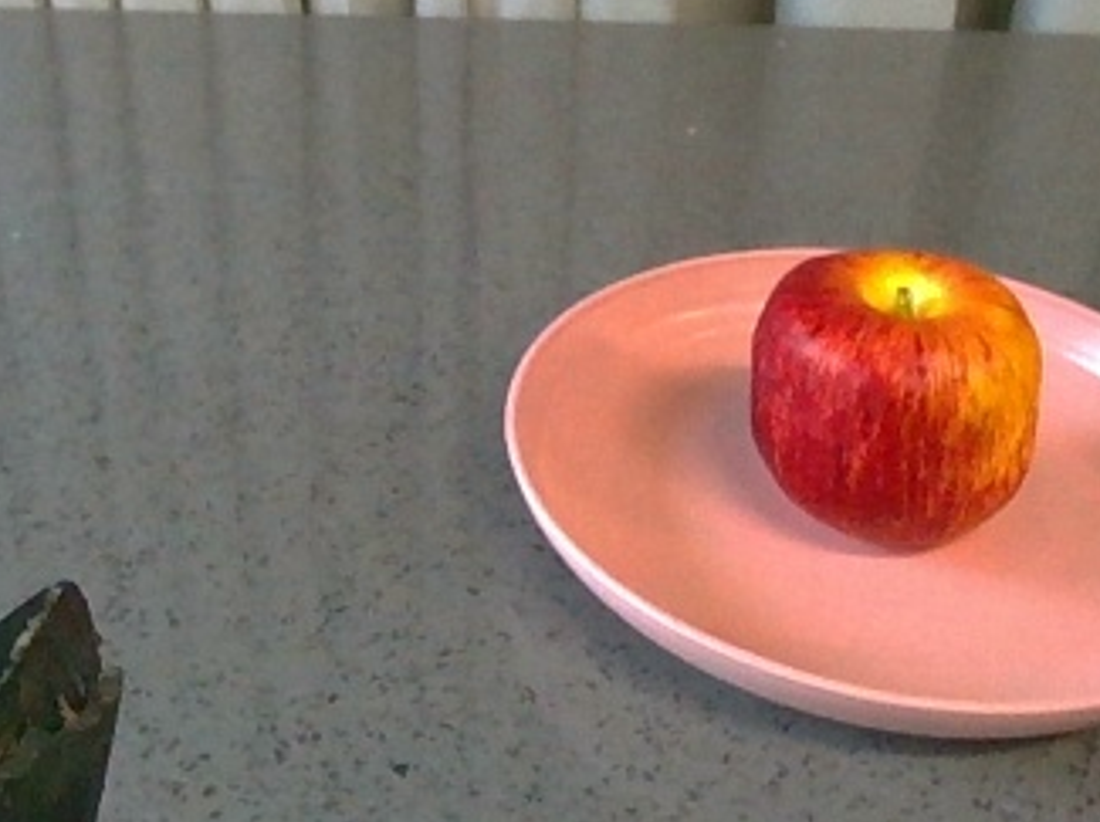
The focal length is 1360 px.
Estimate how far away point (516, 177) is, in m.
0.547
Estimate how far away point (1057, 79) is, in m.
0.672
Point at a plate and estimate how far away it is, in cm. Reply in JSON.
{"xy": [1081, 610], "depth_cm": 31.8}
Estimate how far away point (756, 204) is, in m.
0.530
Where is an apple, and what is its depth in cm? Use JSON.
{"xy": [895, 400], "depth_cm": 30.4}
